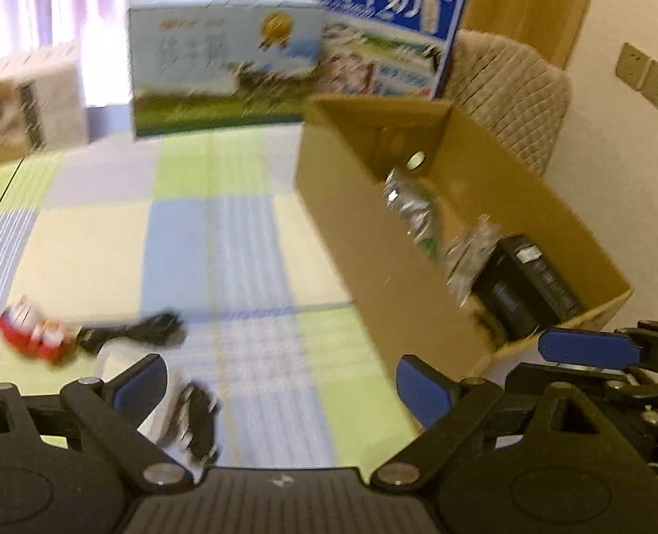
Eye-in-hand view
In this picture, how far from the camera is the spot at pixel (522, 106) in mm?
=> 765 millimeters
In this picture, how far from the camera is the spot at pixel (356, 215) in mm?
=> 345 millimeters
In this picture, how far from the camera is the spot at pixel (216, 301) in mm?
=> 359 millimeters
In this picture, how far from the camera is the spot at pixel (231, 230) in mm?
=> 423 millimeters
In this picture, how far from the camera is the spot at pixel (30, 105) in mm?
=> 384 millimeters
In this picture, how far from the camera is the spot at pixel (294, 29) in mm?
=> 480 millimeters
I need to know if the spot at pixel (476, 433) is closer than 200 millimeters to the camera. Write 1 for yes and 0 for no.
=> 1
